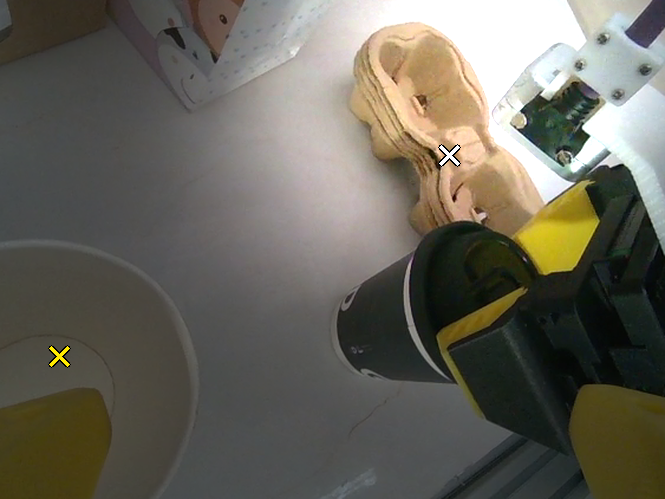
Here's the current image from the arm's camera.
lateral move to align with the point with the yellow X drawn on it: 13.1 cm to the left
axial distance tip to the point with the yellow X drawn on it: 10.1 cm
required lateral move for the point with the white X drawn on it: right
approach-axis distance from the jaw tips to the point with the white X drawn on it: 26.8 cm
